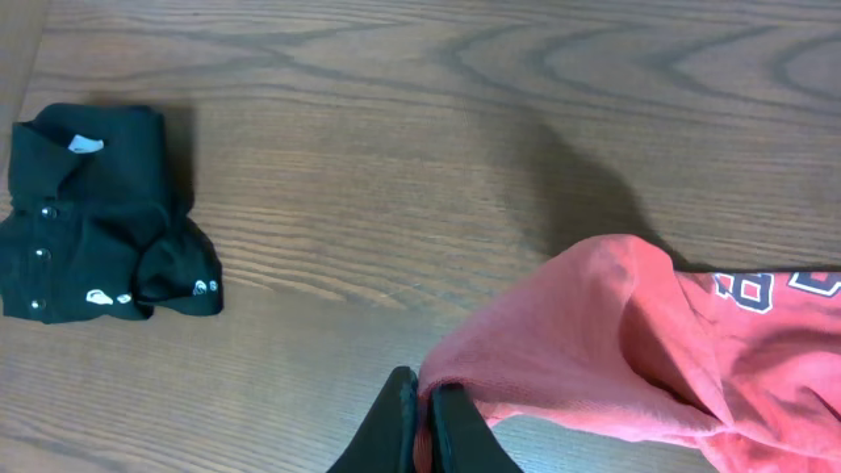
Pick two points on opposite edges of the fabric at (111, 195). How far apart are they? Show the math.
Actual span ~ 20.9 cm
Opposite edges: (111, 108), (111, 314)
Apparent span = 314 - 108 = 206 px
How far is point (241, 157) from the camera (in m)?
0.45
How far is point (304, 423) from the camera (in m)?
0.39
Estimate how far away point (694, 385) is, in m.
0.30
